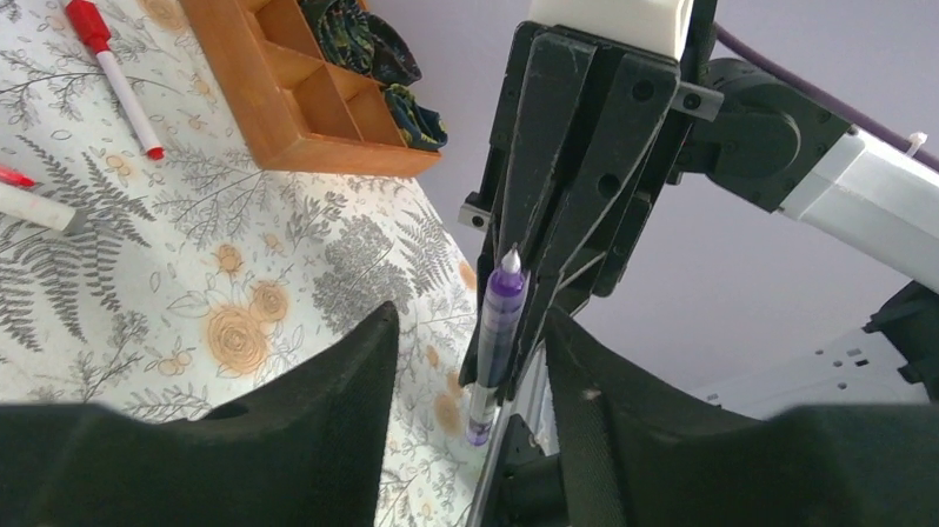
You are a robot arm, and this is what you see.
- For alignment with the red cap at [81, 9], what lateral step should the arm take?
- left by 24.1 centimeters
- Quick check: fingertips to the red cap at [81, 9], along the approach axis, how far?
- 22.5 centimeters
